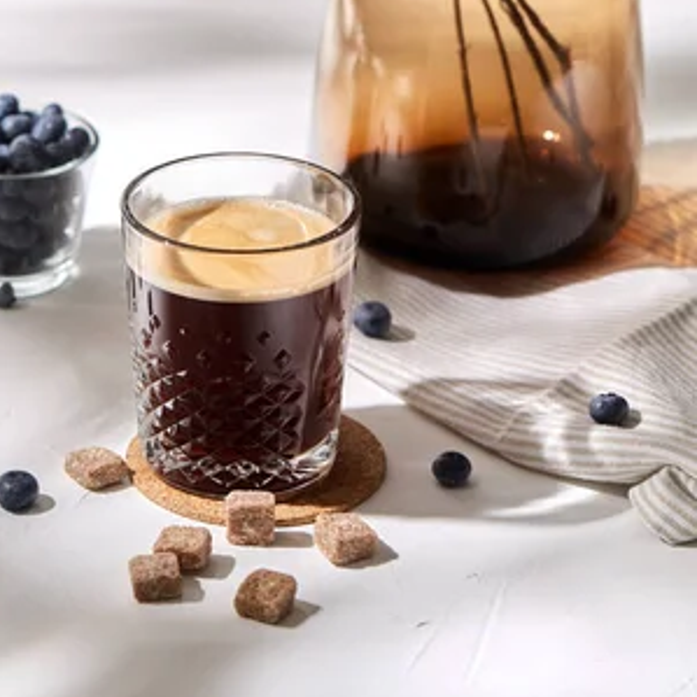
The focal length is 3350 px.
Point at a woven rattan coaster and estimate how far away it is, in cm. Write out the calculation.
Pixel: (287, 511)
Edge pixels: (141, 493), (385, 472)
Size in pixels = √((385 − 141)² + (493 − 472)²) = 245 px
Actual size ≈ 8.4 cm
Distance from the camera = focal length × actual size ÷ size in pixels = 3350 × 8.4 ÷ 245 = 114.9 cm
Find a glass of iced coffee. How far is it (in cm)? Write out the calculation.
Pixel: (238, 318)
Edge pixels: (238, 155), (238, 488)
Size in pixels = 488 − 155 = 333 px
Actual size ≈ 11.3 cm
Distance from the camera = focal length × actual size ÷ size in pixels = 3350 × 11.3 ÷ 333 = 113.7 cm
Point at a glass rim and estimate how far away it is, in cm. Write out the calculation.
Pixel: (243, 250)
Edge pixels: (122, 203), (360, 206)
Size in pixels = √((360 − 122)² + (206 − 203)²) = 238 px
Actual size ≈ 8.0 cm
Distance from the camera = focal length × actual size ÷ size in pixels = 3350 × 8.0 ÷ 238 = 112.6 cm
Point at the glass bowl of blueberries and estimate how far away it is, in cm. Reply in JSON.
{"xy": [8, 192], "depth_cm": 125.0}
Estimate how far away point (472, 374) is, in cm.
120.5
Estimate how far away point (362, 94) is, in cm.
126.8
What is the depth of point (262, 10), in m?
1.587
